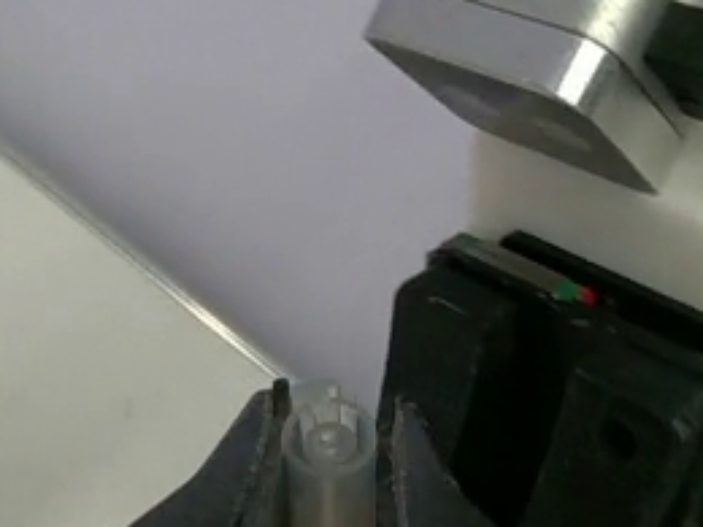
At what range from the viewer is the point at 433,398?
0.18 m

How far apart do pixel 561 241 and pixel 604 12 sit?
0.184 feet

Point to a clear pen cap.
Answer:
(331, 501)

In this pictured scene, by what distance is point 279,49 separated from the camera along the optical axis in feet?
2.53

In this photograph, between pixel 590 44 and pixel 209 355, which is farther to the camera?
pixel 209 355

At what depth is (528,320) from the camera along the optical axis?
0.18 metres

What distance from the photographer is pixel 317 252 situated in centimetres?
82.6

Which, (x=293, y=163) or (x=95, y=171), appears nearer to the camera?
(x=293, y=163)

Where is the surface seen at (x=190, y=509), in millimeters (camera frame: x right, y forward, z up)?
(-15, 101, -23)

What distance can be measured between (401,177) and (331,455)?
66.5 cm

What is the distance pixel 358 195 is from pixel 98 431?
0.26 m

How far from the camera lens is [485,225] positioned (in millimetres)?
202

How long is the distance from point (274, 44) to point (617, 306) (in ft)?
2.04

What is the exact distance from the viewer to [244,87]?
31.11 inches

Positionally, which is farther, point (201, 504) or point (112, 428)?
point (112, 428)

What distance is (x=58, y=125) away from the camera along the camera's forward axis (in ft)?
2.79

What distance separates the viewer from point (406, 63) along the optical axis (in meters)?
0.17

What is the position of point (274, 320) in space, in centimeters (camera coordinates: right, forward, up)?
(-6.2, 86.2, -4.7)
